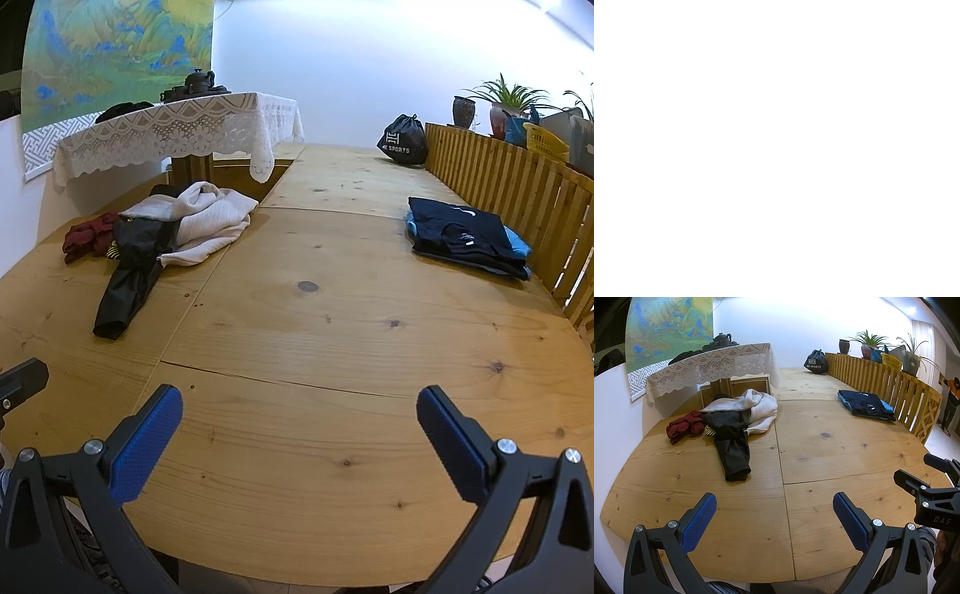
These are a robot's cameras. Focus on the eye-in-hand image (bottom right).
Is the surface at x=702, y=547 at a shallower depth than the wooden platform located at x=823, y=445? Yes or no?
yes
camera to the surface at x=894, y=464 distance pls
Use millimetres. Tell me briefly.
Along the camera's viewing axis, the surface at x=894, y=464 is 314 mm out.
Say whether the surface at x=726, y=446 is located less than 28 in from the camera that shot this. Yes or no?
yes
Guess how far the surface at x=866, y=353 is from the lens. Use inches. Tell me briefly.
From the viewpoint of this photo, the surface at x=866, y=353 is 28.8 in away.
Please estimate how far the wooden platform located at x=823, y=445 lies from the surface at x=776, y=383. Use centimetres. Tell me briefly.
Going straight from the wooden platform located at x=823, y=445 to the surface at x=776, y=383 covers 37.2 cm.
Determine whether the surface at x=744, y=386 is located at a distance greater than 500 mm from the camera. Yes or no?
yes
